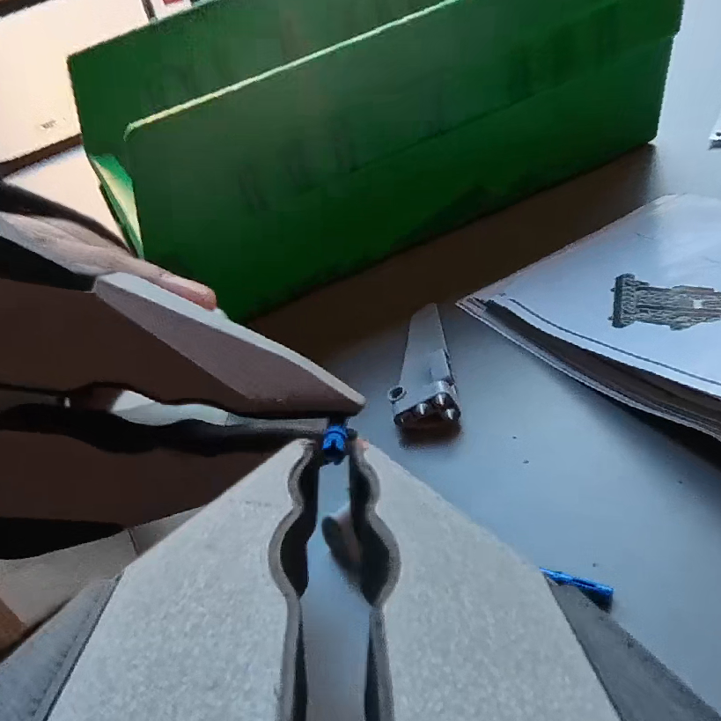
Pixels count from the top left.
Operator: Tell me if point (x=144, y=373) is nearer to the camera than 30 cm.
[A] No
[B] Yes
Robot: B
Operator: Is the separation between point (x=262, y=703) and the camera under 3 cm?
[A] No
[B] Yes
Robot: A
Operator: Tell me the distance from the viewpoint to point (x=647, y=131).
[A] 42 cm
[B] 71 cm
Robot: A
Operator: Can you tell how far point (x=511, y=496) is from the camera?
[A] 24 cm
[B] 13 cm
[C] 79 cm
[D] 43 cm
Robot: A
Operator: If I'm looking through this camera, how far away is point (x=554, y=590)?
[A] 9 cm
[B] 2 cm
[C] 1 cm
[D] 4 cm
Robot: A
